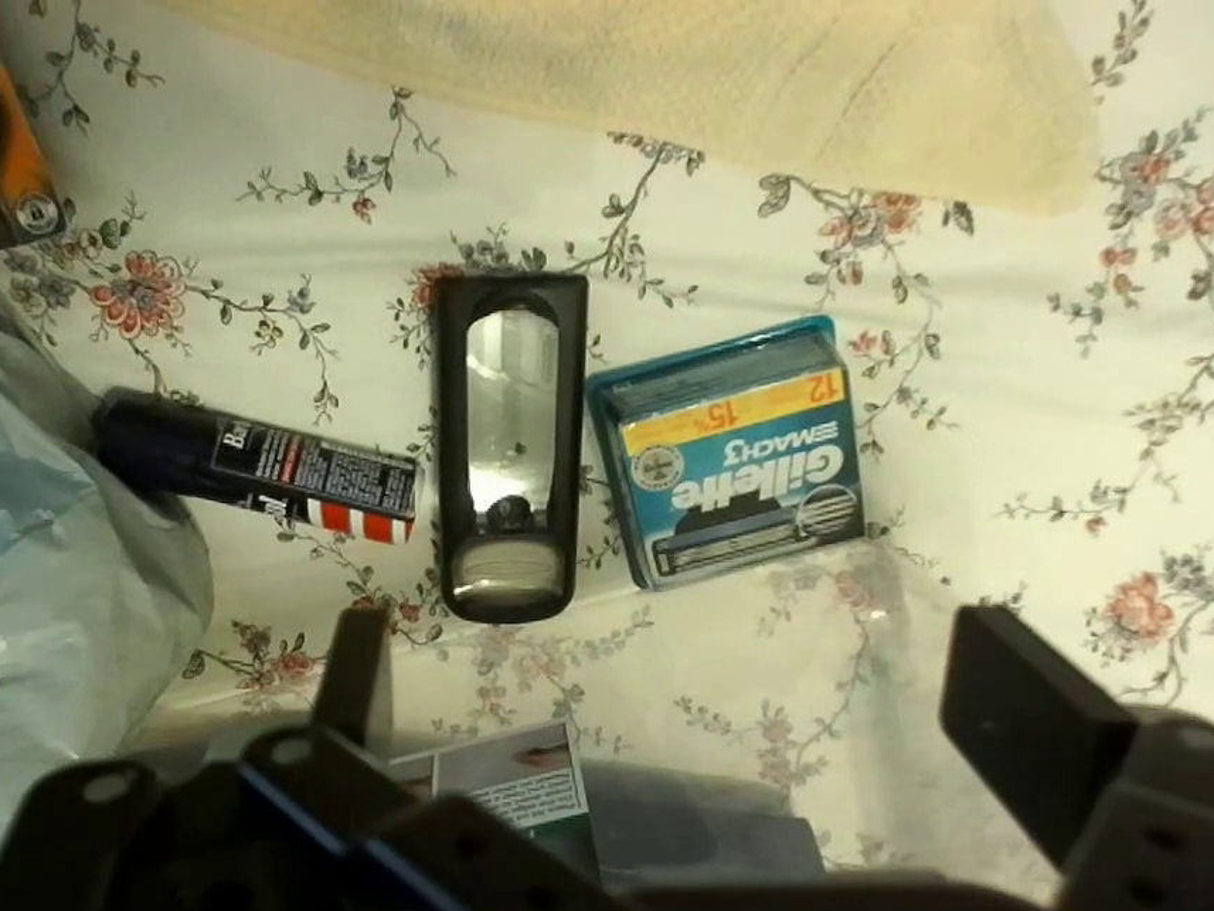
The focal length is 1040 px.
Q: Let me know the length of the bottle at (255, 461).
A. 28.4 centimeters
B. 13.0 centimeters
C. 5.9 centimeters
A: B. 13.0 centimeters
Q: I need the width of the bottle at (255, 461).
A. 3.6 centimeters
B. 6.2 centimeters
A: A. 3.6 centimeters
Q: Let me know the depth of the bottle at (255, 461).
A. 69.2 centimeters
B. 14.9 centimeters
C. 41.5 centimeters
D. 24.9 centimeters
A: C. 41.5 centimeters
